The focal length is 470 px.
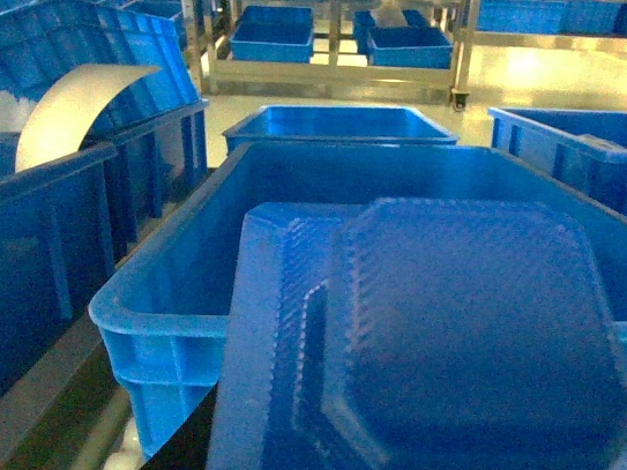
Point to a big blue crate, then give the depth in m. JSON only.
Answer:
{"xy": [170, 289], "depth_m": 0.266}

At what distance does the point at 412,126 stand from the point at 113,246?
59.5 centimetres

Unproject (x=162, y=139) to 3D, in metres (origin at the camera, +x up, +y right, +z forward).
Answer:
(0.154, -0.241, 0.768)

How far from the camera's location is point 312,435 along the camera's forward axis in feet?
0.22

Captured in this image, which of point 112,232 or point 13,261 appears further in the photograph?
point 112,232

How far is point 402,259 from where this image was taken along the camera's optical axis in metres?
0.07

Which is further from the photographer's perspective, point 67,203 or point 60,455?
point 67,203

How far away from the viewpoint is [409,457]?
0.06 m

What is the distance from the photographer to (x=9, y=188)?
38.0 cm

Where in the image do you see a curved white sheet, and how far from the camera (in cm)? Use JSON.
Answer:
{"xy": [72, 112], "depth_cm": 52.1}

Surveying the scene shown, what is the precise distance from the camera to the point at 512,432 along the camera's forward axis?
0.182ft

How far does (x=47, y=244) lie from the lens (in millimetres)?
444

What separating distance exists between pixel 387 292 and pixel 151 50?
83.6 cm

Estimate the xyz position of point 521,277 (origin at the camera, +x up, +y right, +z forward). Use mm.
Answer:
(-6, 31, 69)

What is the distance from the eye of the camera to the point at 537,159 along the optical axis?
0.77 m

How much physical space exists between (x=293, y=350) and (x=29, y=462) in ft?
1.10

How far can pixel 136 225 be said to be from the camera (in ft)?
2.13

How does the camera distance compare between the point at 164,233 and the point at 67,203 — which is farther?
the point at 67,203

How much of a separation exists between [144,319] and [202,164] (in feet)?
2.74
